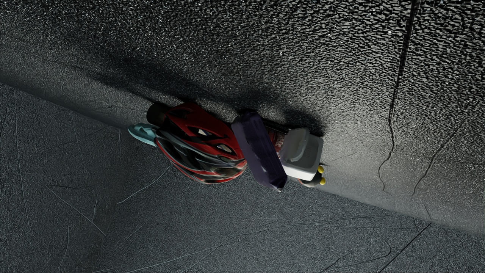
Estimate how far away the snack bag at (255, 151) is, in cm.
85.0
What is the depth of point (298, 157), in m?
0.78
